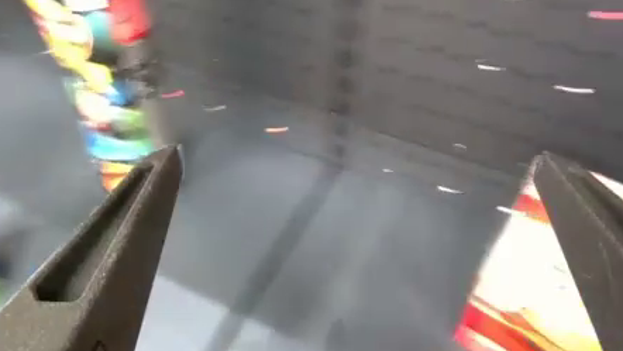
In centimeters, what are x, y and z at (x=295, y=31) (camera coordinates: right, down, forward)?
(-1.5, -13.6, 43.8)

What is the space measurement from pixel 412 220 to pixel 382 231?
32 millimetres

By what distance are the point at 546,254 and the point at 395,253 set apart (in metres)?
0.143

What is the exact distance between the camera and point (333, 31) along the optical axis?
0.418 meters

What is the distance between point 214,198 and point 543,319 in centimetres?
28.5

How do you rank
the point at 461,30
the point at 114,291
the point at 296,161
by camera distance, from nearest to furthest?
the point at 114,291, the point at 461,30, the point at 296,161

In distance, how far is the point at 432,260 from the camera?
39.1 centimetres

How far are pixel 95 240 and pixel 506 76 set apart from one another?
1.149 ft

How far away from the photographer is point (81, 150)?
1.522 ft

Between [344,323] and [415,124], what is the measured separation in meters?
0.194

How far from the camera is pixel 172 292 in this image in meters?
0.357

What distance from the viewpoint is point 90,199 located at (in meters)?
0.420

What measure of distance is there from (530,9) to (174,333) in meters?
0.347

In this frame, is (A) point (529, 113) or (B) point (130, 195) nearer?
(B) point (130, 195)

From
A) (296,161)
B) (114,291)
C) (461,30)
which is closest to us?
(114,291)

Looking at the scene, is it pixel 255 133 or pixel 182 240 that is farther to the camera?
pixel 255 133

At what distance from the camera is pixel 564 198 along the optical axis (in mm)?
105

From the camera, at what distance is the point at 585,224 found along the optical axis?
9.7 cm

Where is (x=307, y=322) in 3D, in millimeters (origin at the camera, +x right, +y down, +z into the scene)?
(-2, 110, 344)

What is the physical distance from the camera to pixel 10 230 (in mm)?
392

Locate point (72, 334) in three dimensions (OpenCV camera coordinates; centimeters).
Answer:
(-3.5, 2.4, 6.9)

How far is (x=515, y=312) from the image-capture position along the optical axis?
301 millimetres

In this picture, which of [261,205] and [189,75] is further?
[189,75]
